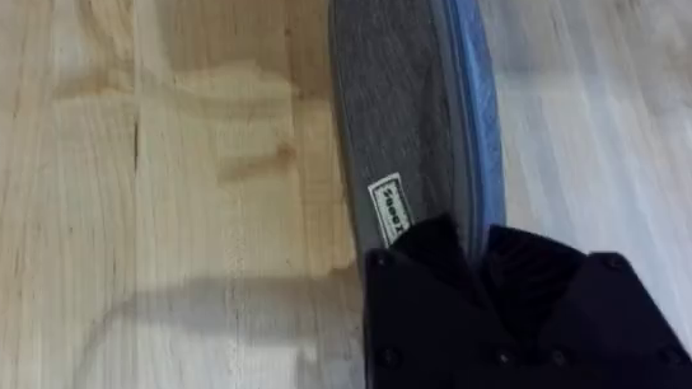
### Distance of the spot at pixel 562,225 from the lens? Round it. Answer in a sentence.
Along the camera's viewing axis, the spot at pixel 562,225 is 28 cm out.

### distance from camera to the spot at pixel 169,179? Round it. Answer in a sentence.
The spot at pixel 169,179 appears at a camera distance of 27 cm.

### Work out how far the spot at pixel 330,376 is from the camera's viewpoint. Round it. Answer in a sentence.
The distance from the camera to the spot at pixel 330,376 comes out to 24 cm.

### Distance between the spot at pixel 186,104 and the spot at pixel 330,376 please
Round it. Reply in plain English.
Straight-line distance, the spot at pixel 186,104 to the spot at pixel 330,376: 18 cm.

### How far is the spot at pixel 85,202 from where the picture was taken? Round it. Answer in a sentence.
The distance from the camera to the spot at pixel 85,202 is 26 cm.

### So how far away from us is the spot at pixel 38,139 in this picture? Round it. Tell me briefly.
The spot at pixel 38,139 sits 27 cm from the camera.

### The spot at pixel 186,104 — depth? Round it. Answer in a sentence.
The spot at pixel 186,104 lies at roughly 28 cm from the camera.

